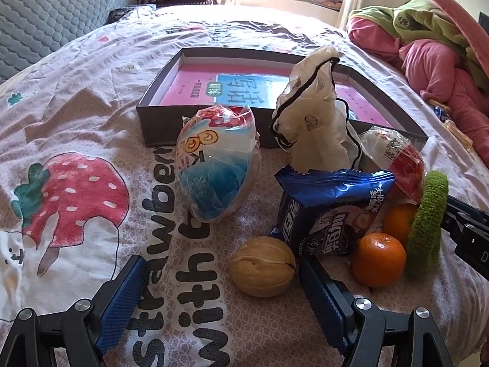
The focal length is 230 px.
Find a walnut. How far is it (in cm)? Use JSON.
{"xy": [262, 271], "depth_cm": 10.1}
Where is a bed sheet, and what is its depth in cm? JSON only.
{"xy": [65, 174], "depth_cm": 14.1}
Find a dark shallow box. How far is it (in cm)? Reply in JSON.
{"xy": [160, 125], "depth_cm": 17.1}
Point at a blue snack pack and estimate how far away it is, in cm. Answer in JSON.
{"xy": [331, 214], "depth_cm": 9.6}
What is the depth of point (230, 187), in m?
0.109
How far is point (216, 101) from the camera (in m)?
0.230
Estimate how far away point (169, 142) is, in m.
0.184
